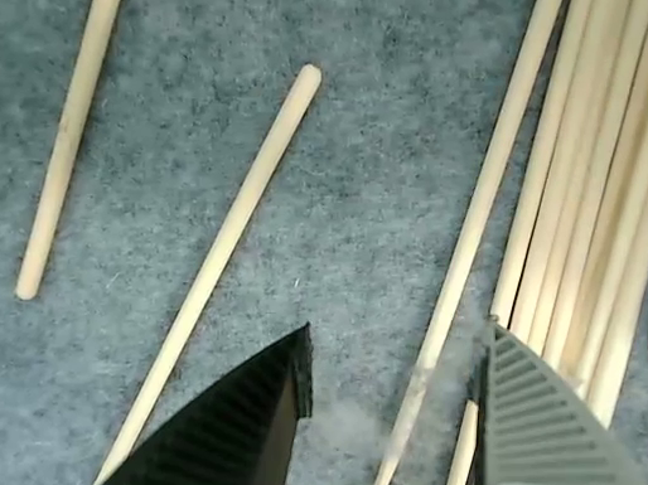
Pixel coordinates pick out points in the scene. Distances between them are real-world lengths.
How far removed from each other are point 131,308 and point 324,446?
75 mm

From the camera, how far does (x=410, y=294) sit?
0.166 m

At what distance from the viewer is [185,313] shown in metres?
0.170

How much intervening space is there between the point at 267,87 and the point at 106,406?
0.114 m

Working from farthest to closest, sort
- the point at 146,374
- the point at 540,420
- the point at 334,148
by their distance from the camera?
the point at 146,374, the point at 334,148, the point at 540,420

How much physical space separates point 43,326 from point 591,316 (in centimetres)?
16.4

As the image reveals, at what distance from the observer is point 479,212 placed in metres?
0.154

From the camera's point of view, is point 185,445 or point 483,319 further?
point 483,319

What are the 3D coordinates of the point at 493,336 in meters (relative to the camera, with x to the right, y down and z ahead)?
(0.037, 0.020, 0.122)

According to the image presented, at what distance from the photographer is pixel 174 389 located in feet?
0.597

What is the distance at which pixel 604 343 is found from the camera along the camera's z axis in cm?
16.2

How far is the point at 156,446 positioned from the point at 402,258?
0.295 ft

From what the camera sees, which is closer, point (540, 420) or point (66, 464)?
point (540, 420)

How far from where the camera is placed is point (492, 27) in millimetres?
142

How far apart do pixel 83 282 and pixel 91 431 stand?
0.053 metres

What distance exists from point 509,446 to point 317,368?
93 mm

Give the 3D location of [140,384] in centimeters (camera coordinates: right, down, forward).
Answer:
(-5.8, 4.5, 18.3)

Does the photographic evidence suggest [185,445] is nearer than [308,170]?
Yes

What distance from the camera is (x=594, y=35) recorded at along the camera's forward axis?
0.458 ft

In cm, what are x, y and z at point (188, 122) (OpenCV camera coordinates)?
(-3.6, -3.2, 15.5)

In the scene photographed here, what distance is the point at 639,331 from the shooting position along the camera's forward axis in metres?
0.164

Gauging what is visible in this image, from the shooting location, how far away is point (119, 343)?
0.179 metres

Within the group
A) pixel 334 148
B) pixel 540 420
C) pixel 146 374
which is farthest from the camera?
pixel 146 374
